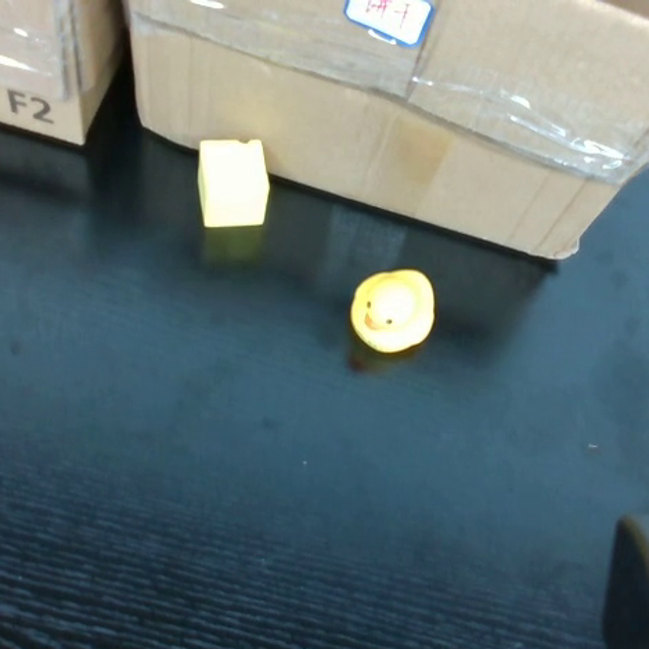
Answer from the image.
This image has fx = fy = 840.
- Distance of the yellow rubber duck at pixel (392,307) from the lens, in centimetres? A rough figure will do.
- Seen from the camera, the yellow rubber duck at pixel (392,307) lies at a depth of 46 cm.
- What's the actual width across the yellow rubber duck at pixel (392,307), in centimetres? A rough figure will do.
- The yellow rubber duck at pixel (392,307) has a width of 5 cm.
